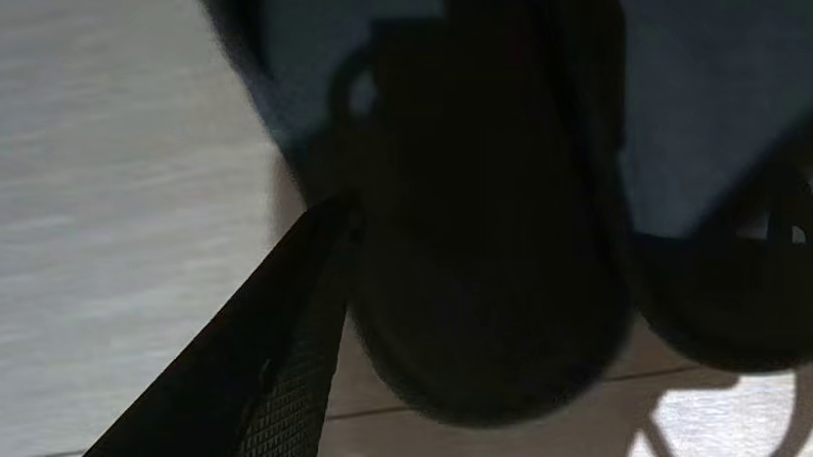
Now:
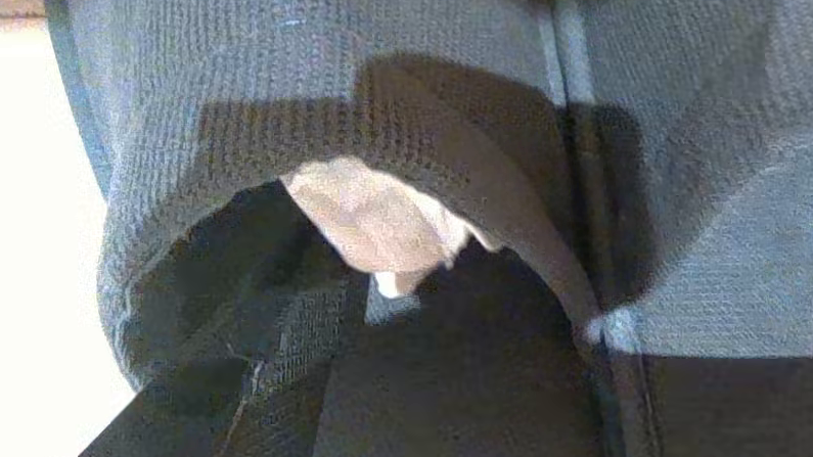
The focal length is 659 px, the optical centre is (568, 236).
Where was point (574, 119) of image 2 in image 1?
out of view
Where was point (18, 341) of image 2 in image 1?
[117, 35]
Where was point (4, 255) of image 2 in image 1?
out of view
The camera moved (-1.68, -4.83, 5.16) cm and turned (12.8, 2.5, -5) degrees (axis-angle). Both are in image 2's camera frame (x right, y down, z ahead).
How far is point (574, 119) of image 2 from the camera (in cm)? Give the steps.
In image 1: out of view, so can't triangulate
Depth ≈ 12.1 cm
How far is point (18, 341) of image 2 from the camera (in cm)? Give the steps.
In image 1: (117, 35)
Lens distortion: small
With the camera's turn undone = (117, 35) rotated by (-12.8, -2.5, 5) degrees = (110, 146)
Parallax in y = 146 - 341 = -195 px
Pixels from centre = 146 - 236 = -90 px
Depth = (focal length · move down - pixels from centre · move ahead) / parallax = (659 · (-4.83) - (-90) · 5.16) / (-195) = (-3182.97 - (-464.4)) / (-195) = -2718.57 / (-195) = 13.9 cm
